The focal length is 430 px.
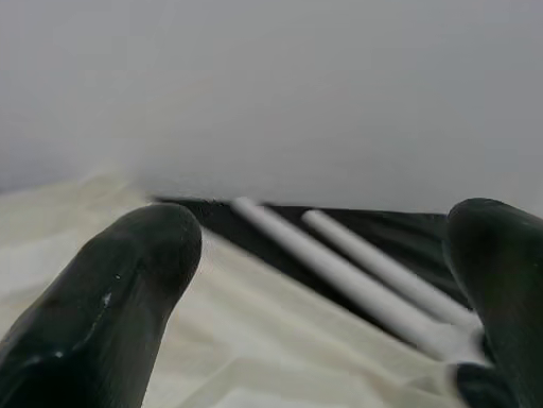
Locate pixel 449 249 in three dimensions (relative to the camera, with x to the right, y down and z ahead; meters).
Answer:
(0.042, 0.011, 0.100)

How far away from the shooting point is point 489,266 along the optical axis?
0.273ft

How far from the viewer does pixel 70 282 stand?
6.5 centimetres

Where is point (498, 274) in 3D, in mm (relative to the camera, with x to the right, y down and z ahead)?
(43, 13, 80)

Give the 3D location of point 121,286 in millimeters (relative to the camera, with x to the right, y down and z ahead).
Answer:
(-22, 12, 65)

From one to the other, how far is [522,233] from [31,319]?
0.266ft

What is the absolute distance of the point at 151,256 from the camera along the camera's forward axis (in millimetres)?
75

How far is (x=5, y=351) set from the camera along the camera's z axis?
0.190 feet

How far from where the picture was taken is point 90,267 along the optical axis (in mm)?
67

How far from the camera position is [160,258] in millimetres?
79

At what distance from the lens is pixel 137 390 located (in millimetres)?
74

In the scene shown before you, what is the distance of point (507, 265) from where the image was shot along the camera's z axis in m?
0.077

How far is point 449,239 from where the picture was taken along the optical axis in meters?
0.100
